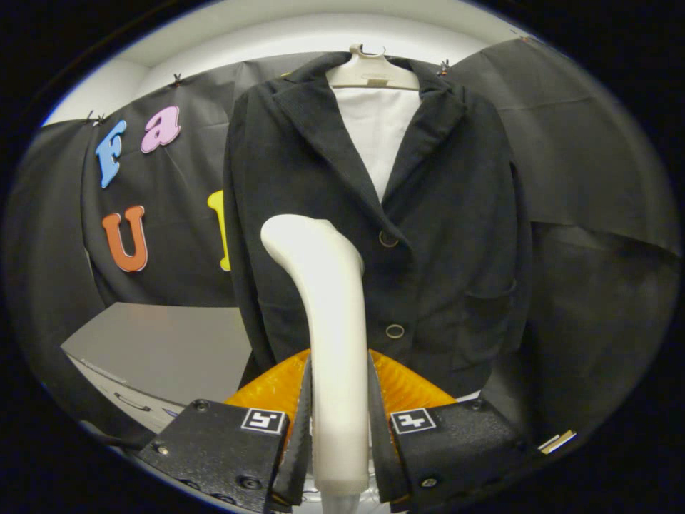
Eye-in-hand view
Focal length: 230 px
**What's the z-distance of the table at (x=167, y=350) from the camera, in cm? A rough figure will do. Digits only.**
28

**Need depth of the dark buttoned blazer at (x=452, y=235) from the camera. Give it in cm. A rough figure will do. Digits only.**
25

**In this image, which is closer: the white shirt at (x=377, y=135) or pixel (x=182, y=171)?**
white shirt at (x=377, y=135)

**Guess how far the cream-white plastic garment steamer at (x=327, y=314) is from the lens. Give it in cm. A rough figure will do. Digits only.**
12

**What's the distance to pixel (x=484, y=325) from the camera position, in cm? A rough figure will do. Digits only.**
26

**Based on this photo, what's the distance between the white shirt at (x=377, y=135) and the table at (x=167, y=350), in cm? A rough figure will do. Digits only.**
50

